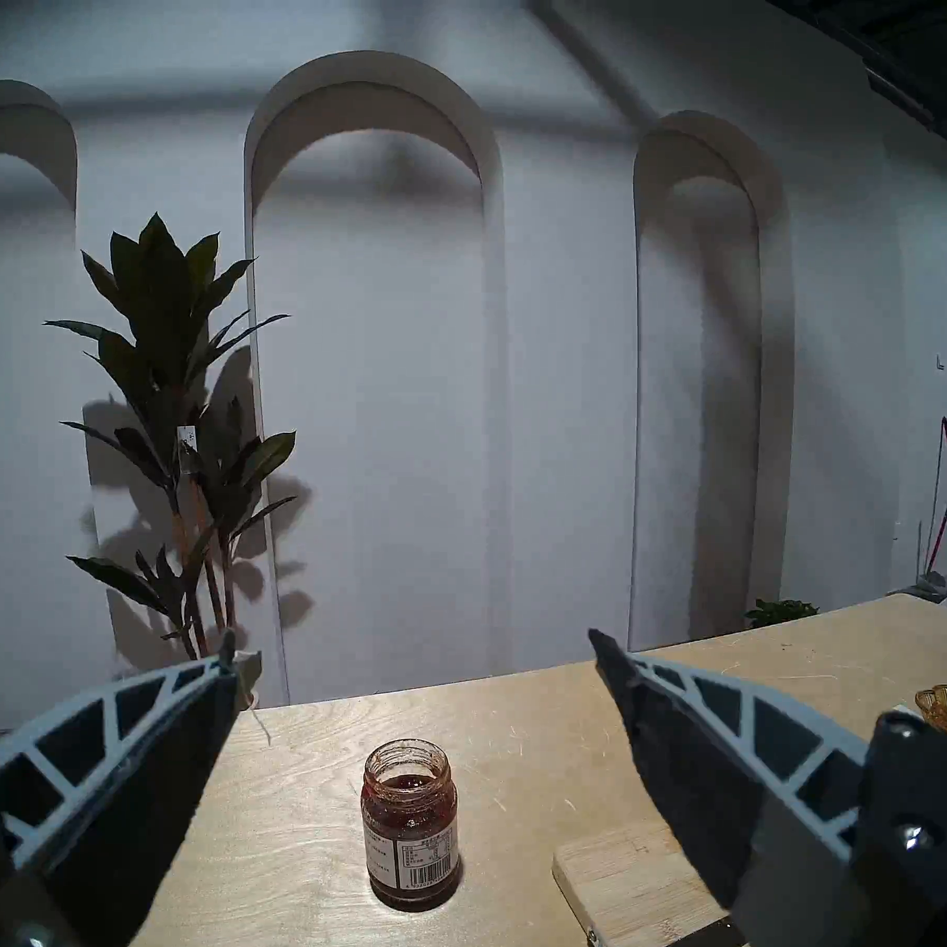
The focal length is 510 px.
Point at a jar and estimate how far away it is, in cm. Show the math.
Location: (408, 800)
Endpoints: (364, 826), (455, 821)
Size in pixels = sqrt((455 - 364)^2 + (826 - 821)^2) = 91 px
Actual size: about 5.2 cm
Distance from the camera = focal length * actual size / size in pixels = 510 * 5.2 / 91 = 29.1 cm
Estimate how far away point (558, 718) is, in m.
0.48
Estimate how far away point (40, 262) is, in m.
1.41
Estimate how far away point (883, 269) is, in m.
2.00
